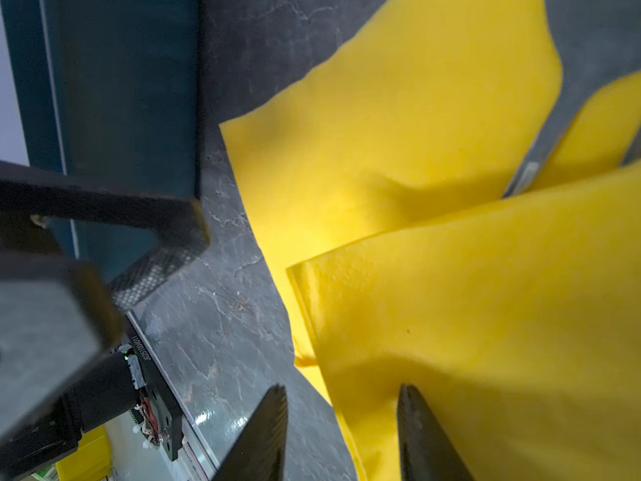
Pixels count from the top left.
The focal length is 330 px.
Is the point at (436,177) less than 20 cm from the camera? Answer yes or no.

Yes.

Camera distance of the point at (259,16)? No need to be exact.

Looks like 14 cm.

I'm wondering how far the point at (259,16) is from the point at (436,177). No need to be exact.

They're about 10 cm apart.

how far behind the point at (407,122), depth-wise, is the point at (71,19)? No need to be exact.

The gap is 3 cm.

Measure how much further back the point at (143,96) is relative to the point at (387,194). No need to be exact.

Approximately 5 cm.

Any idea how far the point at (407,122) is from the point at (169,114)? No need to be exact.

Straight line: 13 cm.

